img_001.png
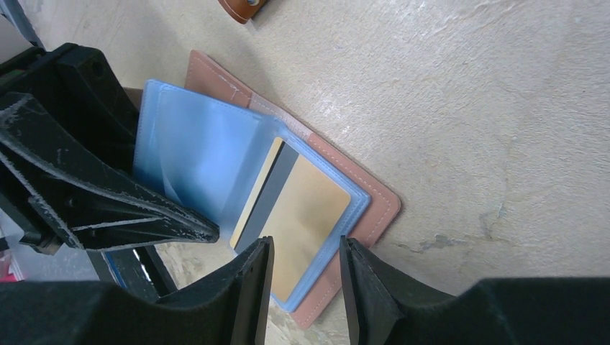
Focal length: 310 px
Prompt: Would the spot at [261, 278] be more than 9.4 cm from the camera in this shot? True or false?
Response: true

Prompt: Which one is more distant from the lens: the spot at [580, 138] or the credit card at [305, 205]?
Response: credit card at [305, 205]

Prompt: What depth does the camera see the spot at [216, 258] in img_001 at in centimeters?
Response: 24.1

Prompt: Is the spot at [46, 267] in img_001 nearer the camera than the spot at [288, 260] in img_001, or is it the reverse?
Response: spot at [288, 260] in img_001

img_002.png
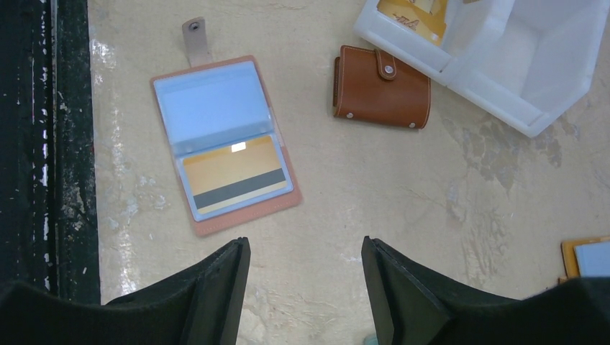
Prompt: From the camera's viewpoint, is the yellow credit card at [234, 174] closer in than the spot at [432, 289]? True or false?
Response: false

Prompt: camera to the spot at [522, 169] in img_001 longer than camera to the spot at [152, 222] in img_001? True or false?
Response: false

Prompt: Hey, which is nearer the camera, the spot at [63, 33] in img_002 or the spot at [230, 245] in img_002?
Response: spot at [230, 245] in img_002

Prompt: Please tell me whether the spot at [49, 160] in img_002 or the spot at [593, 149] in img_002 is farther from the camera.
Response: spot at [593, 149] in img_002

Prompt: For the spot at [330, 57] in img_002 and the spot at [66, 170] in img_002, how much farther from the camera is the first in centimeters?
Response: 6.5

